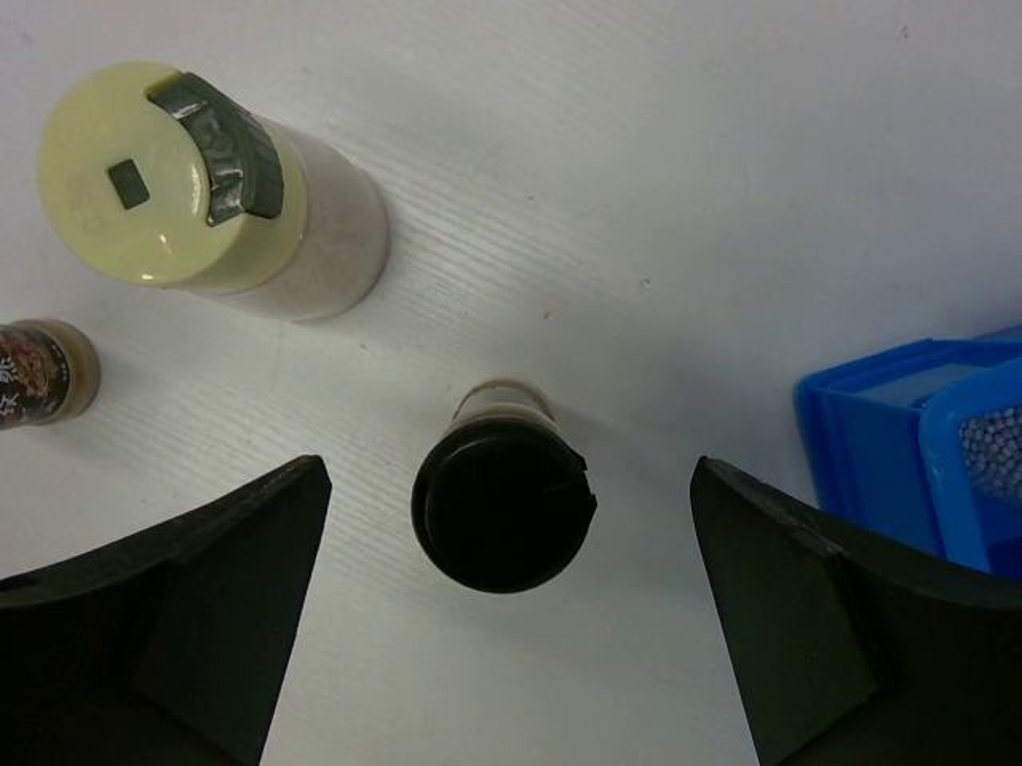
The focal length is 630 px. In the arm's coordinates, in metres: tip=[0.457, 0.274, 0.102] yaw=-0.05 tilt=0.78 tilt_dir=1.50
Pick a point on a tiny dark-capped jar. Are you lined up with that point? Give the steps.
Tiny dark-capped jar: at (503, 511)
Going straight down, the gripper lands at: (505, 468)
Error right in the picture ≈ -0.001 m
Error up in the picture ≈ -0.007 m
Picture right, in the arm's axes = (cos(yaw), sin(yaw)) = (cos(-0.05), sin(-0.05)) = (0.999, -0.050)
Picture up, in the arm's axes = (-sin(yaw), cos(yaw)) = (0.050, 0.999)
Move = error right × picture right + error up × picture up = -0.001 × (0.999, -0.050) + (-0.007) × (0.050, 0.999) = (-0.001, -0.007) m
New position = tip + move = (0.457, 0.274) + (-0.001, -0.007) = (0.456, 0.267) m
Length of the move = √((-0.001)² + (-0.007)²) = 0.007 m
Lined up (within 0.02 m)? 0.007 < 0.02, so yes
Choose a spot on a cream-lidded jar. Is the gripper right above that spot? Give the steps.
Cream-lidded jar: at (176, 176)
Going straight down, the gripper lands at: (505, 468)
Error right in the picture ≈ -0.067 m
Error up in the picture ≈ 0.066 m
Picture right, in the arm's axes = (cos(yaw), sin(yaw)) = (cos(-0.05), sin(-0.05)) = (0.999, -0.050)
Picture up, in the arm's axes = (-sin(yaw), cos(yaw)) = (0.050, 0.999)
Move = error right × picture right + error up × picture up = -0.067 × (0.999, -0.050) + 0.066 × (0.050, 0.999) = (-0.064, 0.069) m
New position = tip + move = (0.457, 0.274) + (-0.064, 0.069) = (0.393, 0.343) m
Length of the move = √((-0.064)² + 0.069²) = 0.094 m
Lined up (within 0.02 m)? 0.094 ≥ 0.02, so no
